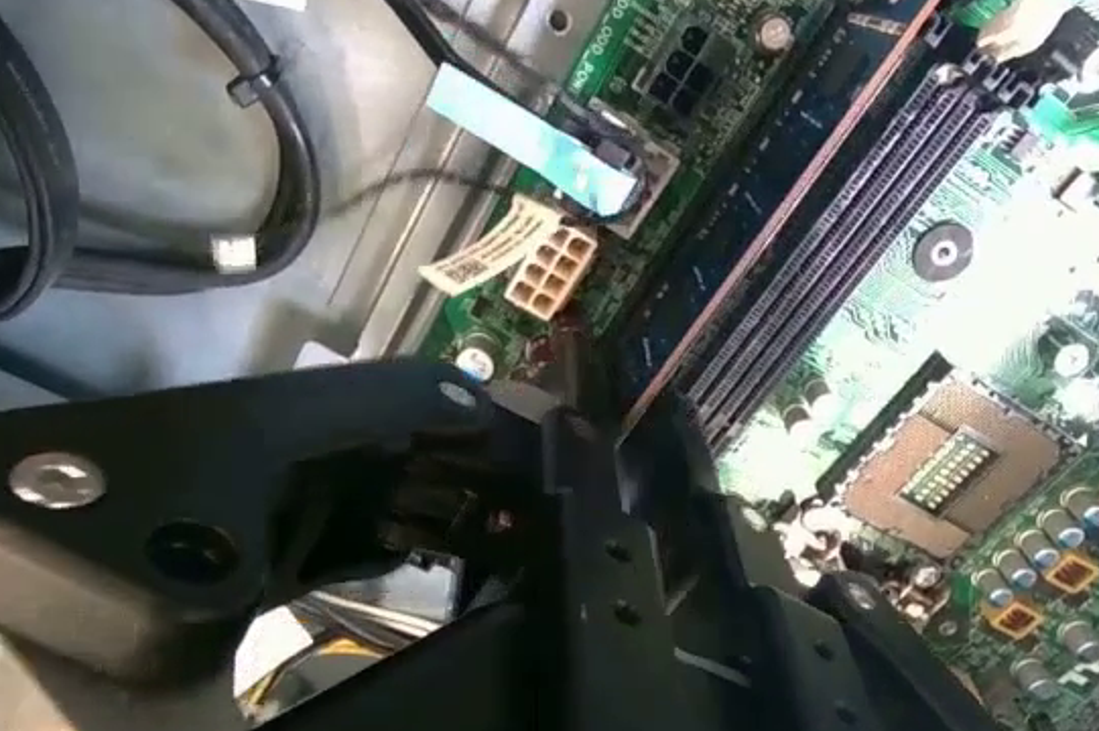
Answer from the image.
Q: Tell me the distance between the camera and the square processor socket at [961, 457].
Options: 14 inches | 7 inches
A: 7 inches
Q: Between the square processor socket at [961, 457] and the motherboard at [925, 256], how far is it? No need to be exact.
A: 2 inches
